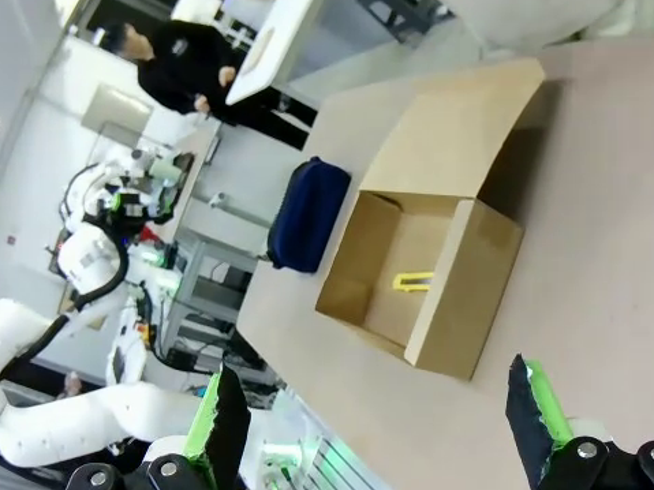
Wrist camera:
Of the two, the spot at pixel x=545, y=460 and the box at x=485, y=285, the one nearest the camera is the spot at pixel x=545, y=460.
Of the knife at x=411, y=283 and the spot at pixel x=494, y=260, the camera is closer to the spot at pixel x=494, y=260.
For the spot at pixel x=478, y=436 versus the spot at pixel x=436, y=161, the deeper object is the spot at pixel x=436, y=161.
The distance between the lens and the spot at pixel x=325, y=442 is 0.929 m.
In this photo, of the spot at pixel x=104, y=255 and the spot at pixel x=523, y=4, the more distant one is the spot at pixel x=104, y=255.
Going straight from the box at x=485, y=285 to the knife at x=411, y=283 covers 0.164 m.
